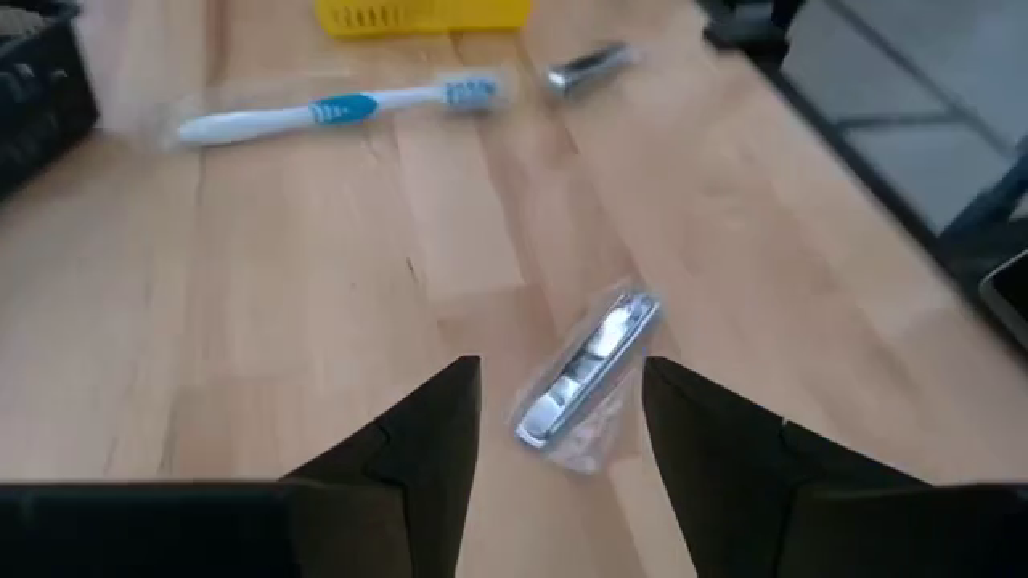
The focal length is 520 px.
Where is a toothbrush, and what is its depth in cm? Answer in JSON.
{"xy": [466, 93], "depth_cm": 28.0}
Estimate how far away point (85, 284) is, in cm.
19.8
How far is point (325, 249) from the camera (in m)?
0.220
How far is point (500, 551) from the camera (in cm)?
15.9
